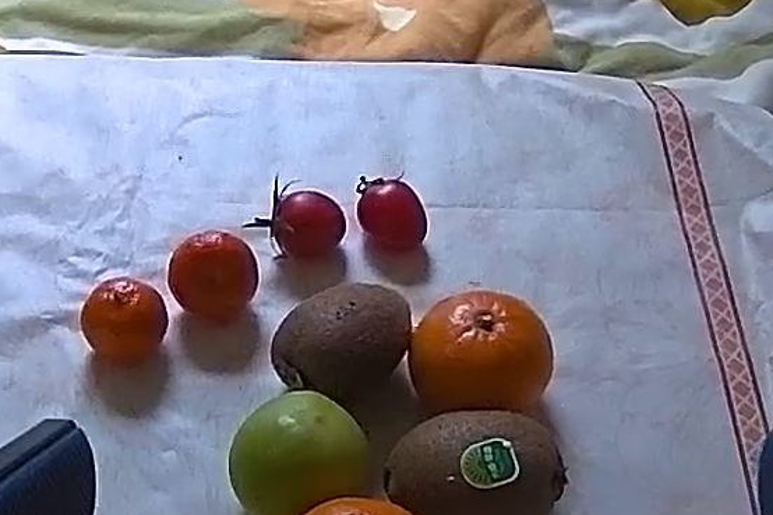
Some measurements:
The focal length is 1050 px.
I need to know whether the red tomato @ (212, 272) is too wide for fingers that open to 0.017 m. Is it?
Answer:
Yes
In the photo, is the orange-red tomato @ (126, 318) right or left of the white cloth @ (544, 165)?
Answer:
left
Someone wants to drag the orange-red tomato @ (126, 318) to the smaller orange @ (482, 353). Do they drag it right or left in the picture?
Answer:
right
